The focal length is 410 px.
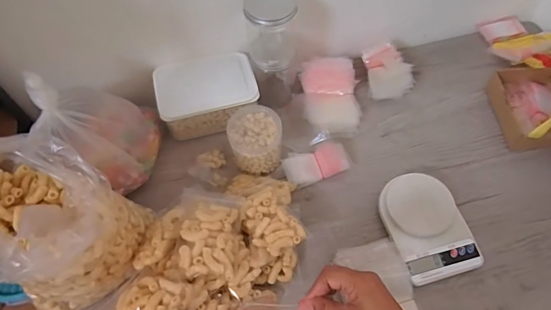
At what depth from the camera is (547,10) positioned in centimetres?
89.9

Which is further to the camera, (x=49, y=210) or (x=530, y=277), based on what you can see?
(x=530, y=277)

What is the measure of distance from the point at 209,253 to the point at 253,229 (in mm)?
83

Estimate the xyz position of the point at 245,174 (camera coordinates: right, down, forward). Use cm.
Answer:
(-5.6, 3.6, 75.2)

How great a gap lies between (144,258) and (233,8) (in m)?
0.44

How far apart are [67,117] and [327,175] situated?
44.1cm

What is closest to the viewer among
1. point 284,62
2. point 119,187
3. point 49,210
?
point 49,210

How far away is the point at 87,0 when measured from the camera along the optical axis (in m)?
0.67

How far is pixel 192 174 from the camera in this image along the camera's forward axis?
0.73 metres

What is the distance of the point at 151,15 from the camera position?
706 millimetres

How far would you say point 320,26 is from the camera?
2.548 ft

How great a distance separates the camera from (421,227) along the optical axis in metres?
0.68

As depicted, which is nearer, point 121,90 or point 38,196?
point 38,196

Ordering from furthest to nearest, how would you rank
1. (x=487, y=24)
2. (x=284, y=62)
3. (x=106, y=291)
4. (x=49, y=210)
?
(x=487, y=24)
(x=284, y=62)
(x=106, y=291)
(x=49, y=210)

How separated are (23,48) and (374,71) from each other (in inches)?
24.67

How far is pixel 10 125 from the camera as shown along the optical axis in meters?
0.74

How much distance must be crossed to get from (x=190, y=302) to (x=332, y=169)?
0.34 metres

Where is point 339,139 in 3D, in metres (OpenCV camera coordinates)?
(0.121, -0.030, 0.776)

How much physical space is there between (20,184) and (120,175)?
5.96 inches

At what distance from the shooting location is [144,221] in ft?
2.14

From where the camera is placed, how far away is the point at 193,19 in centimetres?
71.1

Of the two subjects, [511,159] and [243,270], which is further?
[511,159]

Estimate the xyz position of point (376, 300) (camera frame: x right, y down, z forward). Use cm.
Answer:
(9.8, 14.1, 39.5)
